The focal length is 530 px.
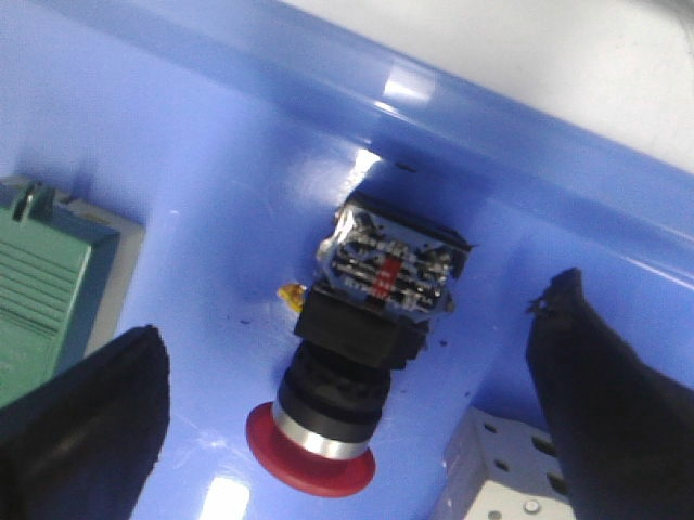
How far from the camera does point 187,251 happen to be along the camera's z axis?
0.167 m

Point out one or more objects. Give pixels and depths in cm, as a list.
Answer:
- button (352, 351): 13.5 cm
- blue tray (218, 163): 16.1 cm

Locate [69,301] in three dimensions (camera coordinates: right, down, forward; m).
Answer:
(-0.074, 0.018, 0.143)

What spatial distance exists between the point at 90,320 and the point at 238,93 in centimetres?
7.8

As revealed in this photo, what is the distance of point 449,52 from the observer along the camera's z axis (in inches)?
5.94

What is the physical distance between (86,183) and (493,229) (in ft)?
0.411

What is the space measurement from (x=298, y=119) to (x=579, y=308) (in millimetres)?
92

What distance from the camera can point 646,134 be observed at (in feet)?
0.490

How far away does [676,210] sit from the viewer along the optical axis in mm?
124

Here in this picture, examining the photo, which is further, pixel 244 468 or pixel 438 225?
pixel 244 468

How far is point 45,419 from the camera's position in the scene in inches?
2.73

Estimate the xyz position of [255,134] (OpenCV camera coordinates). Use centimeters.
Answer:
(-2.7, -3.0, 15.8)

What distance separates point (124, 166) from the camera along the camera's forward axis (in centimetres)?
16.4

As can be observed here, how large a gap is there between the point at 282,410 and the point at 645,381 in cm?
9.3

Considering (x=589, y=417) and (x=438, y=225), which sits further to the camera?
(x=438, y=225)

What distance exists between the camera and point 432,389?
0.167 m

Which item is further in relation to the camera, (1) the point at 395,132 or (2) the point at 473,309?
(2) the point at 473,309

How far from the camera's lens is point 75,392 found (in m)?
0.077
